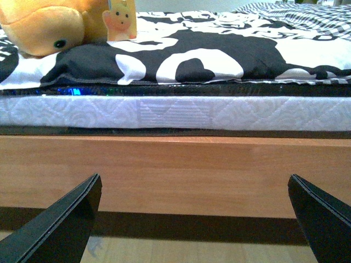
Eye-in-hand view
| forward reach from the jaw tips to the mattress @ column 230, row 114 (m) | 0.207 |
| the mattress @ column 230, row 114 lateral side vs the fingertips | right |
